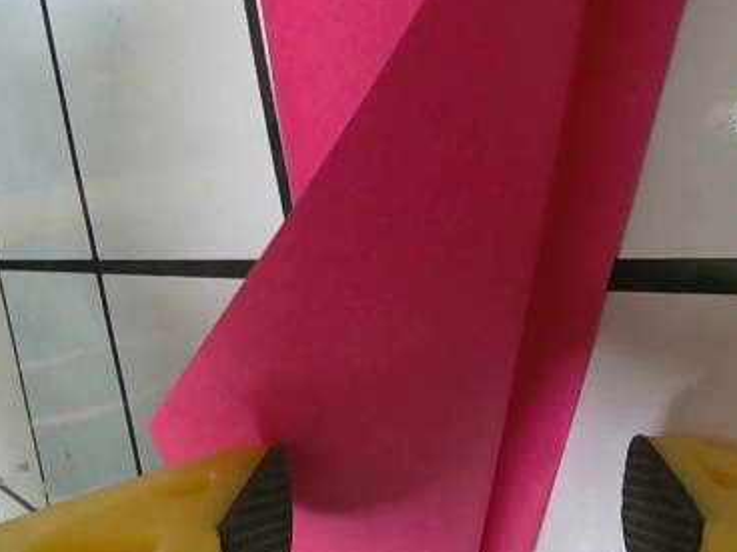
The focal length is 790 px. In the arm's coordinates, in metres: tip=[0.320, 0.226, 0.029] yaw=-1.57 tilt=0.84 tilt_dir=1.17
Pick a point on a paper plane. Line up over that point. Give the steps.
Paper plane: pixel (461, 303)
Going straight down, the gripper lands at: (507, 455)
Error right in the image ≈ -0.002 m
Error up in the image ≈ 0.020 m
Image right, in the arm's axes = (cos(yaw), sin(yaw)) = (cos(-1.57), sin(-1.57)) = (0.001, -1.000)
Image up, in the arm's axes = (-sin(yaw), cos(yaw)) = (1.000, 0.001)
Move = error right * image right + error up * image up = -0.002 * (0.001, -1.000) + 0.020 * (1.000, 0.001) = (0.020, 0.002) m
Target = tip + move = (0.320, 0.226) + (0.020, 0.002) = (0.340, 0.228) m
Distance to move = sqrt(0.020^2 + 0.002^2) = 0.02010 m
Lined up already (within 0.02 m)? 0.02010 >= 0.02, so no
